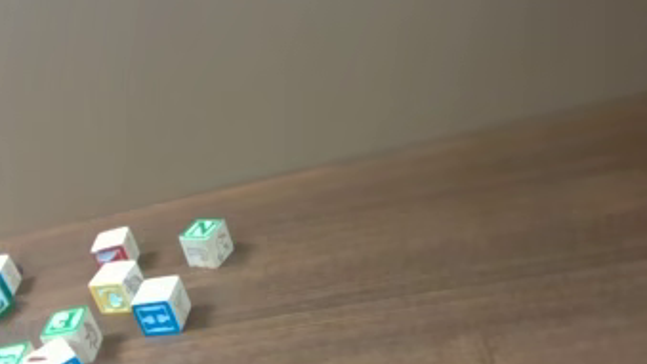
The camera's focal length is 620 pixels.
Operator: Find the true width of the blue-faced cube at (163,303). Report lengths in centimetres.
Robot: 4.1 cm
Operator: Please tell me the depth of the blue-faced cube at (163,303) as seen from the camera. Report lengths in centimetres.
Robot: 43.7 cm
